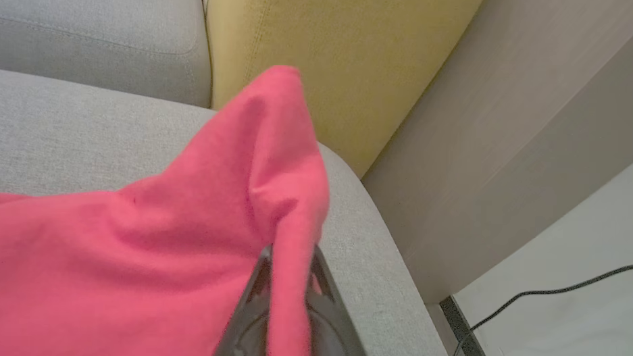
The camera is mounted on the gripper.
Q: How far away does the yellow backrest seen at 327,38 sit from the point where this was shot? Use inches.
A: 18.0 in
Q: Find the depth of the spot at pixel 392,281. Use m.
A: 0.296 m
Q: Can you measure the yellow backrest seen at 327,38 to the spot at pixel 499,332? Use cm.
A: 61.0 cm
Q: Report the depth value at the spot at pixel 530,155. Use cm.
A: 45.1 cm
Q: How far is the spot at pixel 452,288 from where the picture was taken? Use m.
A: 0.705 m
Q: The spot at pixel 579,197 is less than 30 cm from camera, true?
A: no
